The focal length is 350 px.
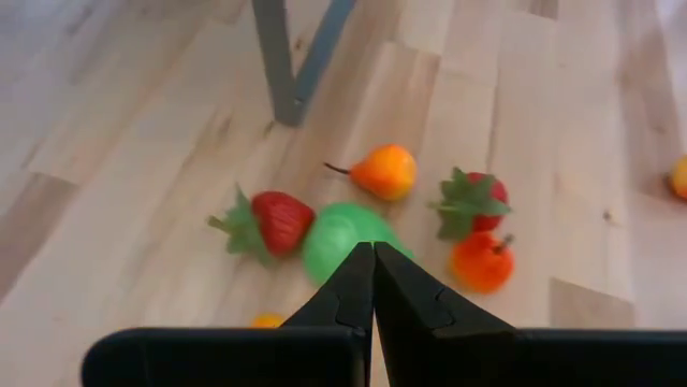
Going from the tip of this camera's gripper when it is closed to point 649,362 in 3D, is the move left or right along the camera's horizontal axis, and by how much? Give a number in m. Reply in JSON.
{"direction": "right", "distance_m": 0.021}

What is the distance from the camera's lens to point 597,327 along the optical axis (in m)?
0.18

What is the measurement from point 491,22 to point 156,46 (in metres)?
0.26

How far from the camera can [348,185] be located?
205 mm

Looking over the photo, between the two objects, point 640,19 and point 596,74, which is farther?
point 640,19

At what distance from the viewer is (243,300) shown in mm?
173

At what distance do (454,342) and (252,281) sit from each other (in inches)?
5.68

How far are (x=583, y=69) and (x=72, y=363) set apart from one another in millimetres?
369

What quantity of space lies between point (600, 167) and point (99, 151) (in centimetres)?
31.3

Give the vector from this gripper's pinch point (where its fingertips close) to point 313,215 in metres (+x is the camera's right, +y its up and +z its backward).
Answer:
(-0.027, 0.009, -0.076)

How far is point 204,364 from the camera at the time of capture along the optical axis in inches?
1.37

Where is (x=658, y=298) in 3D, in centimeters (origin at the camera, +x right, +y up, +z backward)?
(17.2, -5.6, -18.9)

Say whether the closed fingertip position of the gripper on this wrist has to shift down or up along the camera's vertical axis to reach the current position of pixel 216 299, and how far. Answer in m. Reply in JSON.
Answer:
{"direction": "down", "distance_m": 0.032}

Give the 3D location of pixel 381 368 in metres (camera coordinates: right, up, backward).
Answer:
(0.017, -0.081, -0.165)

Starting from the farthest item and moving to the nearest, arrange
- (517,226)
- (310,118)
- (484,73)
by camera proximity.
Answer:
(484,73)
(310,118)
(517,226)

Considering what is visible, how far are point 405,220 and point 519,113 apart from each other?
12.0cm

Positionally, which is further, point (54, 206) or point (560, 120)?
point (560, 120)

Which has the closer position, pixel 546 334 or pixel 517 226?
pixel 546 334

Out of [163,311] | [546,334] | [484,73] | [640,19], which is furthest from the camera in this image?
[640,19]

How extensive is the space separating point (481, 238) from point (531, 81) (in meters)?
0.15

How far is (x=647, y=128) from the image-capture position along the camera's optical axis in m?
0.24

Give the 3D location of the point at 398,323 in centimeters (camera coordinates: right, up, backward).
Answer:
(1.2, -2.7, -7.6)

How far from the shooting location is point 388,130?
8.86 inches

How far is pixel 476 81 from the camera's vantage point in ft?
0.82

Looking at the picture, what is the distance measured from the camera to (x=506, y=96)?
247mm

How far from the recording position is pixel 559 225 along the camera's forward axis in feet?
0.67

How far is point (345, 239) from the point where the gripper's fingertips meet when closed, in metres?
0.06
